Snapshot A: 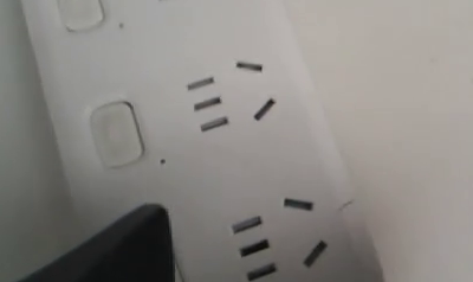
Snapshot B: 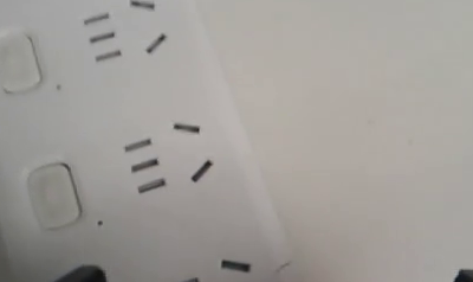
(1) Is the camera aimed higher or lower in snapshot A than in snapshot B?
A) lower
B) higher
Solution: A
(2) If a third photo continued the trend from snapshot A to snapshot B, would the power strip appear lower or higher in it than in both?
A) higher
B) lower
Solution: B
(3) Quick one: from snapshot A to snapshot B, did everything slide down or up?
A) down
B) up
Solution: A
